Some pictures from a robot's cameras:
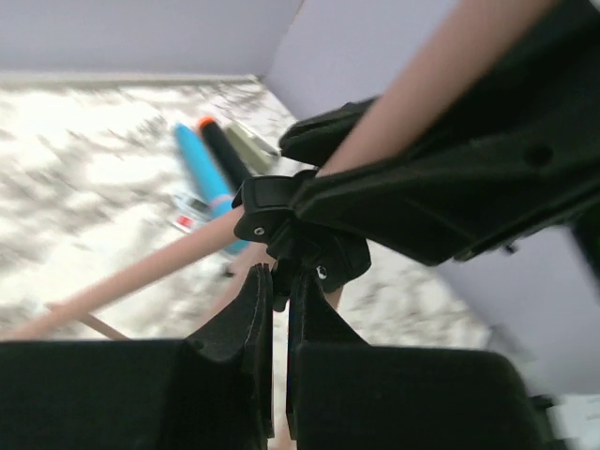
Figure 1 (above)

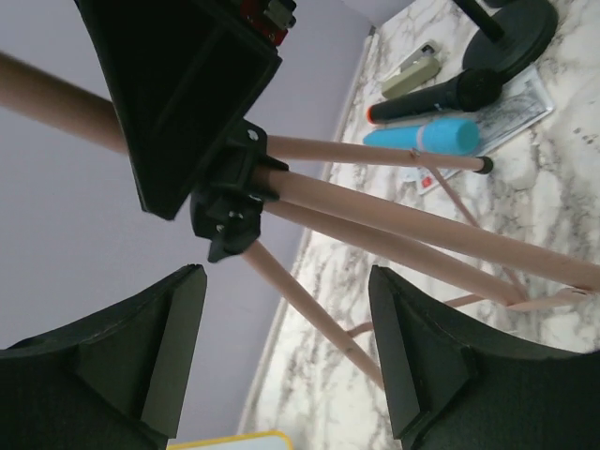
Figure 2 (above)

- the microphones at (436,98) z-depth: 18.4 in.
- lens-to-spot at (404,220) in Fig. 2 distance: 6.2 in.
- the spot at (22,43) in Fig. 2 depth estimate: 19.9 in.
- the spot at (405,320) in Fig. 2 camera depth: 3.9 in.
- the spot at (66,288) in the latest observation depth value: 20.9 in.
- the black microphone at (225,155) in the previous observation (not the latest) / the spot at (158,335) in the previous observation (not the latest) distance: 11.5 in.
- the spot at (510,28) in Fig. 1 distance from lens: 3.6 in.
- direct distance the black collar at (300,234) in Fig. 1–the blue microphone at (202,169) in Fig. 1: 16.2 in.
